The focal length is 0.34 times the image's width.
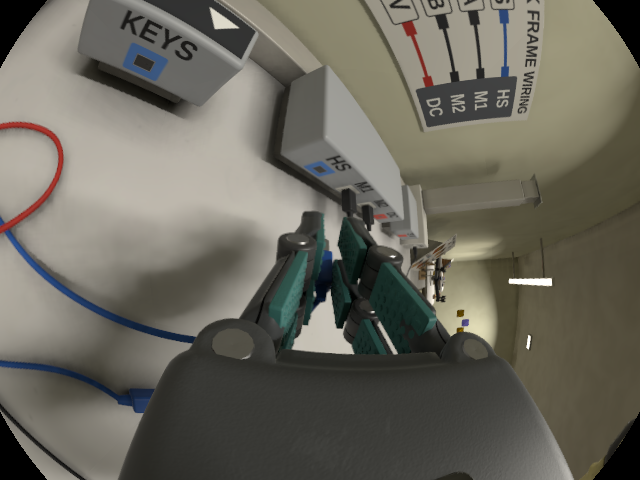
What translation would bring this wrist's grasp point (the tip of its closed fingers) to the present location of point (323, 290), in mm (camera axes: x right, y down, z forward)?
(-2, 18, 8)

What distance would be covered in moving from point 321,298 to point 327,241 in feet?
0.158

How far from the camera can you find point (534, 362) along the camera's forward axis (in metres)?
1.933

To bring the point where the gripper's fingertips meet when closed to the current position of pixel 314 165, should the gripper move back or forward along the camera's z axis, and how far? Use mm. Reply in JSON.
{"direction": "forward", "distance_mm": 80}

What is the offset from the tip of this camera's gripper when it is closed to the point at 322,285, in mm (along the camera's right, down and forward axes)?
(-3, 15, 10)

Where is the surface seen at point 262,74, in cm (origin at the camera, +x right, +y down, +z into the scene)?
(-6.9, -20.0, 20.5)

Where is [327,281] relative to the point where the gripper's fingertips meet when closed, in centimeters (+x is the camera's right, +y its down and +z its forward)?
(0.0, 1.3, 0.9)

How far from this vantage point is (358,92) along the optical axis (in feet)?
1.238

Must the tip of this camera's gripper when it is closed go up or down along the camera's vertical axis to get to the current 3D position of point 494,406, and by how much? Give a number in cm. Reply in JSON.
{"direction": "down", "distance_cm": 1.8}

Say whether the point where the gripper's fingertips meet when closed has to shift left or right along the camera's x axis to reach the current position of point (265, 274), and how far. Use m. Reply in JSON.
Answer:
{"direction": "left", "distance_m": 0.056}

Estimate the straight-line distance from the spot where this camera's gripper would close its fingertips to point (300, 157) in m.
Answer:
0.114

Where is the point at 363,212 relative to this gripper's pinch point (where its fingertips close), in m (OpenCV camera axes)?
(0.059, -0.054, 0.185)

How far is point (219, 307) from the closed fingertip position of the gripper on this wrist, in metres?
0.097

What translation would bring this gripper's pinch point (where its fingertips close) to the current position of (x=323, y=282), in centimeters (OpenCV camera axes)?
(-0.2, 1.3, 1.0)

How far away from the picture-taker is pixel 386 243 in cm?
54.0

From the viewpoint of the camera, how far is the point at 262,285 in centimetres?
6.5

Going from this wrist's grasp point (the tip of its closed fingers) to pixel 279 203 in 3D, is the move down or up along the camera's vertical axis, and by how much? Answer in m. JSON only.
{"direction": "up", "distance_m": 0.052}

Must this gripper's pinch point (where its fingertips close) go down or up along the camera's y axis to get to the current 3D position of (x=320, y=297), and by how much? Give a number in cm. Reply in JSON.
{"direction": "down", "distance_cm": 2.2}
